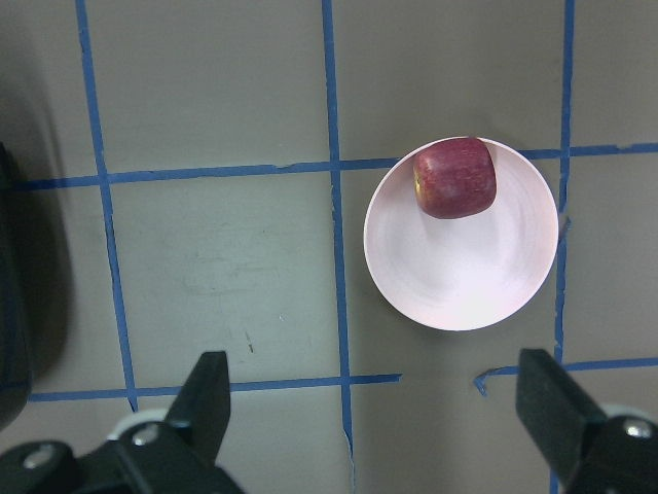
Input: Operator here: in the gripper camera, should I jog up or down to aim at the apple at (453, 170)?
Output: Up
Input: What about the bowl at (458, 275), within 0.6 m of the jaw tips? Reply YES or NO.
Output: YES
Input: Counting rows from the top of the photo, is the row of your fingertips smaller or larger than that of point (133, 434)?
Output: Smaller
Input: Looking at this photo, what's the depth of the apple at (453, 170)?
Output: Approx. 0.425 m
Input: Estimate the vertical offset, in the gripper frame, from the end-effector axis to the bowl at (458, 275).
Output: Down by 0.067 m
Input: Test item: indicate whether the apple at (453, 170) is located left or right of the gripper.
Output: Right
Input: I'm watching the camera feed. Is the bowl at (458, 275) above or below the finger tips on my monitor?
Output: Above
